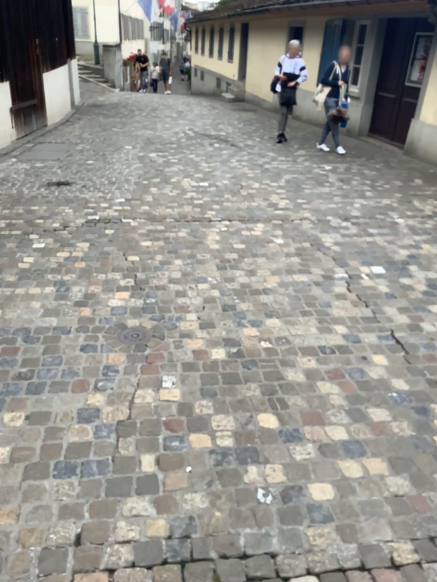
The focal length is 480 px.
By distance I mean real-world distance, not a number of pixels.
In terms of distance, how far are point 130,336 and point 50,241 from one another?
63.4 inches

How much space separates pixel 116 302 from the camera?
300cm

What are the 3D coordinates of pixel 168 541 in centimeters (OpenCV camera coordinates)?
(-16, 84, 156)

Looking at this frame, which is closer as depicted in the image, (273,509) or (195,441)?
(273,509)

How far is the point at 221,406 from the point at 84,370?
0.71 metres

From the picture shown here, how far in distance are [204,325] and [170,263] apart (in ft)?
2.98

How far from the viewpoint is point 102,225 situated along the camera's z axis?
13.9 feet

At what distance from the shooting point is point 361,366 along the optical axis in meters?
2.55

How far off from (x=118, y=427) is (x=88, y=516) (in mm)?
448

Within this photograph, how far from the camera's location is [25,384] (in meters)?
2.24

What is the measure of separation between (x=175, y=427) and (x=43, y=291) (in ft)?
4.97

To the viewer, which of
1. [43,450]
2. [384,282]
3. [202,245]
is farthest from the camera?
[202,245]

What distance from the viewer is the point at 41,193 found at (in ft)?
16.3

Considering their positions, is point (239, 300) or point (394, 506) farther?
point (239, 300)

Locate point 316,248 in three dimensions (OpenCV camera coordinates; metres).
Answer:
(0.83, -0.31, 4.01)

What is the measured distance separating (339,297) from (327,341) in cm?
56

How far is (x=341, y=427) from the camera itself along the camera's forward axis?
212 cm

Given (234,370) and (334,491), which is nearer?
(334,491)

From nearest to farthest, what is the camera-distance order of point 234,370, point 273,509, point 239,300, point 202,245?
point 273,509
point 234,370
point 239,300
point 202,245

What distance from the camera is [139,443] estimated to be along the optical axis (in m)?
1.96

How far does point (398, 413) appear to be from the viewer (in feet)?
7.30

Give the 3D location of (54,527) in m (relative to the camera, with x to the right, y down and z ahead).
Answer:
(-0.54, 0.80, 1.57)

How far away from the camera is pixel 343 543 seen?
1.61 metres
